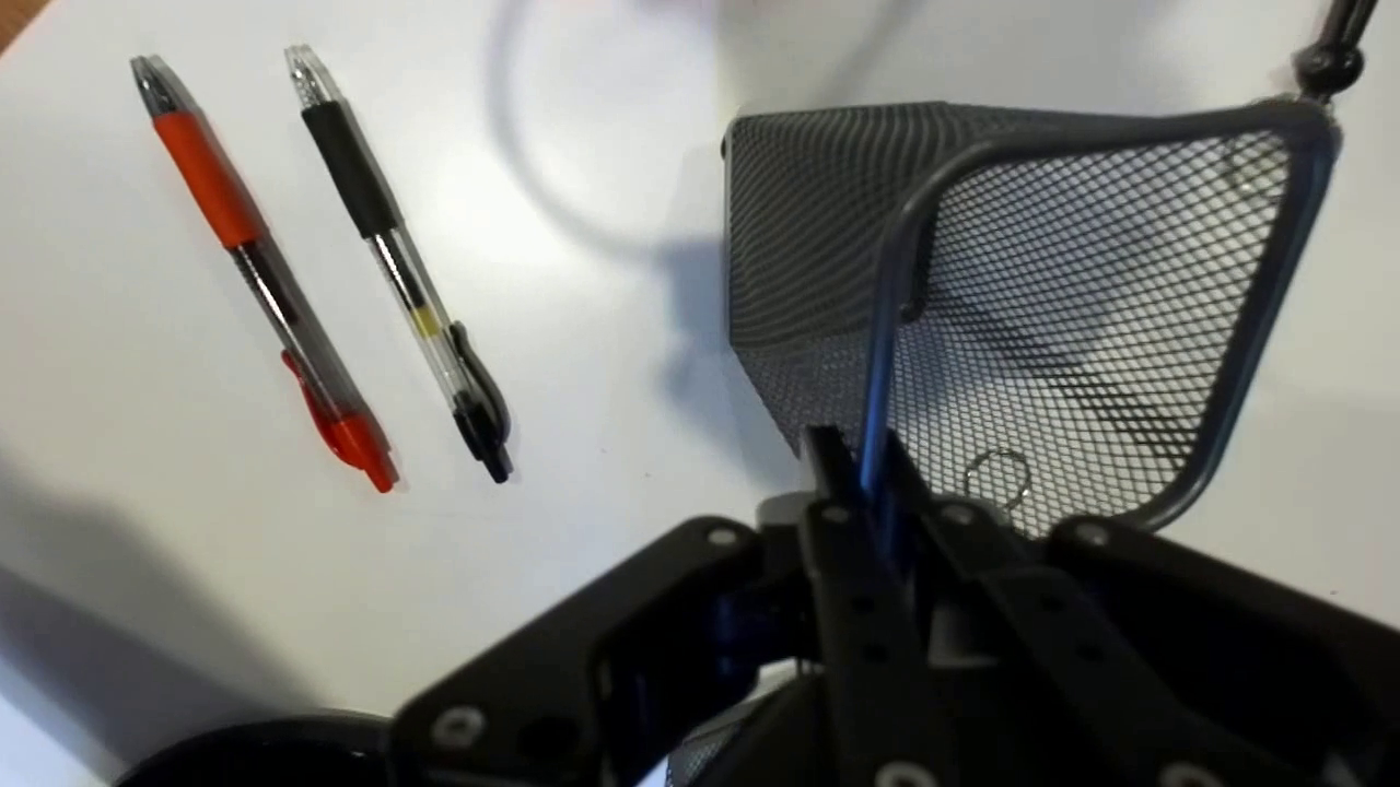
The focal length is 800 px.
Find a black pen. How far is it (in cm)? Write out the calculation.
Location: (474, 400)
Edges: (291, 47), (508, 469)
Size in pixels = √((508 − 291)² + (469 − 47)²) = 475 px
Physical size ≈ 14.1 cm
Distance from the camera = focal length × physical size / size in pixels = 800 × 14.1 / 475 = 23.7 cm
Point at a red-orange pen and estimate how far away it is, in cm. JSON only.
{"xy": [308, 356], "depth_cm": 25.2}
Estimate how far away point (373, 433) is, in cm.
26.9
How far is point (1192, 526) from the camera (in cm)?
31.0
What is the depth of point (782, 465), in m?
0.286
